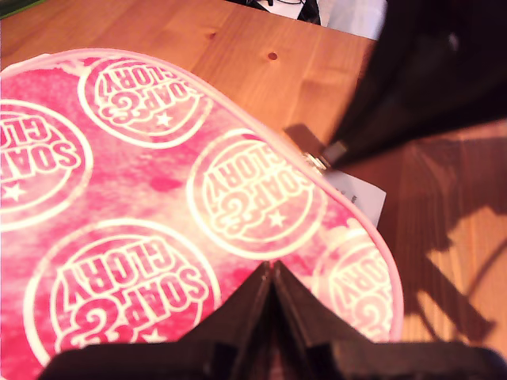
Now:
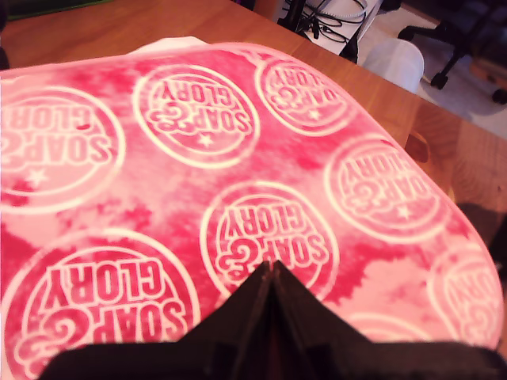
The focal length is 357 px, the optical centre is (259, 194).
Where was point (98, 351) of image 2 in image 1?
on the gripper
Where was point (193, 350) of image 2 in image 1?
on the gripper
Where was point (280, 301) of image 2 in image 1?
on the gripper
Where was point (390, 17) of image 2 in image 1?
out of view
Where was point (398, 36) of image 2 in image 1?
out of view
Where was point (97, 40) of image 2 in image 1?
[17, 53]
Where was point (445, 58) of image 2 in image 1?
out of view
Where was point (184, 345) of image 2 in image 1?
on the gripper
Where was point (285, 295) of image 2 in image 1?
on the gripper
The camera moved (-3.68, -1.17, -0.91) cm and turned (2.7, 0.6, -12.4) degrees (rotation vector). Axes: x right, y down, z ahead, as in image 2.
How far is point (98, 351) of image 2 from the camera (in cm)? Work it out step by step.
Same point in image 1: it moves with the camera, so can't triangulate
Depth by eye ≈ 5.7 cm
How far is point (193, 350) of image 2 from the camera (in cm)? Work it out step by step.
Same point in image 1: it moves with the camera, so can't triangulate
Depth by eye ≈ 5.7 cm
